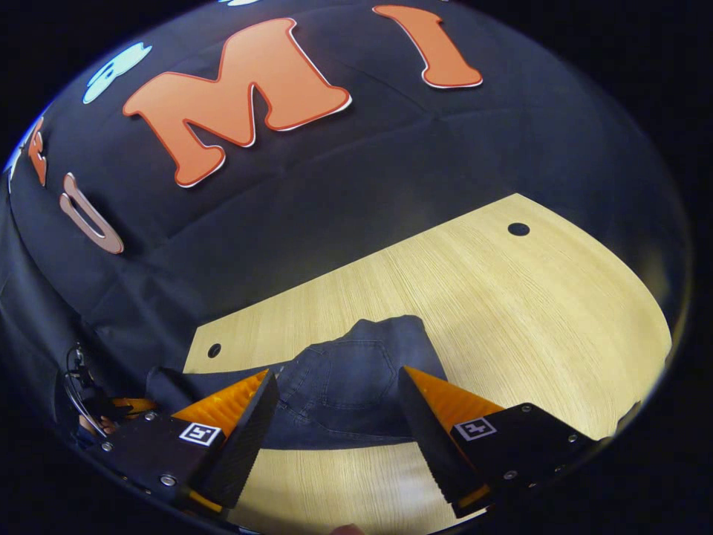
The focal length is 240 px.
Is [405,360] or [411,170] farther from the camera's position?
[411,170]

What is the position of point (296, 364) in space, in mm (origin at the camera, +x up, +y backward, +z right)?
(-195, -382, -103)

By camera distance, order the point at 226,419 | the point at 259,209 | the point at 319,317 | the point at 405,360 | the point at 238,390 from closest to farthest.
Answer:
the point at 226,419, the point at 238,390, the point at 405,360, the point at 259,209, the point at 319,317

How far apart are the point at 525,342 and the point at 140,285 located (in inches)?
39.38

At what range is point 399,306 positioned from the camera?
46.4 cm

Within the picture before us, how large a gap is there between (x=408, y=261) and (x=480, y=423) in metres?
0.503

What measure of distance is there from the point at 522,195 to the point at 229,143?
781 mm

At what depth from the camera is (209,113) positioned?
0.269 meters

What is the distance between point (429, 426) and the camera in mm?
86

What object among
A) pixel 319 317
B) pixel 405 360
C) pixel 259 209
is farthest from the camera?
pixel 319 317

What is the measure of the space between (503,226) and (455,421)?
1.894ft

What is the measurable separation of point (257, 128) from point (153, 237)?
1.304ft

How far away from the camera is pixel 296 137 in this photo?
357 mm

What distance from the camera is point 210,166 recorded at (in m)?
0.350

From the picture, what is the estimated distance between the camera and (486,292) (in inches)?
15.77

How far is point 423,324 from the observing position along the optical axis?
408 mm

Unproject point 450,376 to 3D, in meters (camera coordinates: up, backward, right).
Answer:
(-0.185, -0.310, 0.148)

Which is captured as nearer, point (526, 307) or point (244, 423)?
point (244, 423)

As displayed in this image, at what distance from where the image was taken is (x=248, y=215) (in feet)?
1.498

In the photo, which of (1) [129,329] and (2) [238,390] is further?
(1) [129,329]

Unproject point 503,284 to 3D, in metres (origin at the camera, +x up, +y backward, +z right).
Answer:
(-0.035, -0.393, 0.283)

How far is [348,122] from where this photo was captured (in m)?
0.355

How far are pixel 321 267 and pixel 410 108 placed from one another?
47.5 cm
